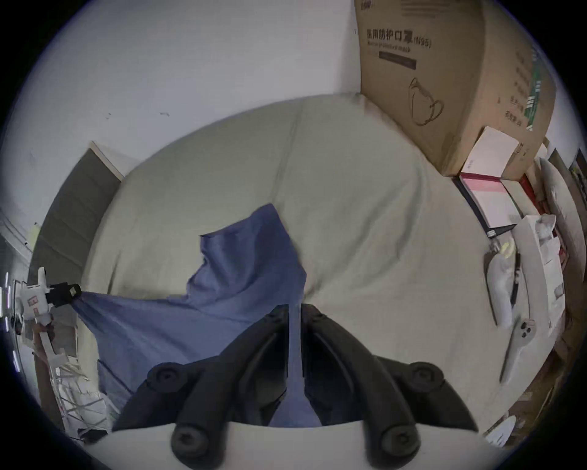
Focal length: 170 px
Estimate the distance from the camera to the spot at <193, 315>. (in centimeters)
Answer:
roughly 24.4 cm
What is the depth separation between the spot at <388, 342> and the spot at <212, 322>, the farther of the two (centimeters)?
Answer:
roughly 5.4 cm
how far away is the spot at <338, 136> from the camera in this shot
(in centimeters)
Answer:
roughly 39.9 cm
What's the distance to the spot at <216, 257> from the camera position (centimeters)?
Answer:
roughly 28.3 cm
What is the depth value of the spot at <346, 236> (centimeters)?
Answer:
roughly 26.3 cm
Taking 43 cm as the threshold, is the spot at <236, 274> beyond it from the camera? (yes/no)
Answer:
no
Can you measure the spot at <388, 342> to the spot at <236, 274> (centimeters)?
Answer:
roughly 24.3 cm
